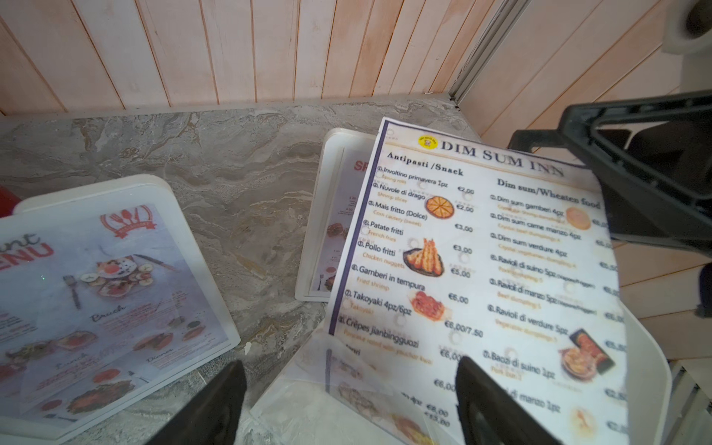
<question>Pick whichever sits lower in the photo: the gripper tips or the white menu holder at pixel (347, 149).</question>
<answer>The gripper tips</answer>
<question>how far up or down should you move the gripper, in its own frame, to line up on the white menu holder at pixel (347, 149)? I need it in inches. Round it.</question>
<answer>Up by 2 in</answer>
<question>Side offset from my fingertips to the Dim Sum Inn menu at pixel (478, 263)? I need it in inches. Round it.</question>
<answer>Right by 3 in</answer>
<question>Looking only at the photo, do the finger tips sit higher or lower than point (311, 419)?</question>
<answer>Higher</answer>
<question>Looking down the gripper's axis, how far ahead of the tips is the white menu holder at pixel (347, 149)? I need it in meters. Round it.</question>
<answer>0.13 m</answer>
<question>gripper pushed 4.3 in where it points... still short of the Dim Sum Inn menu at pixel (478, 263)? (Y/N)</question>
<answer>N</answer>
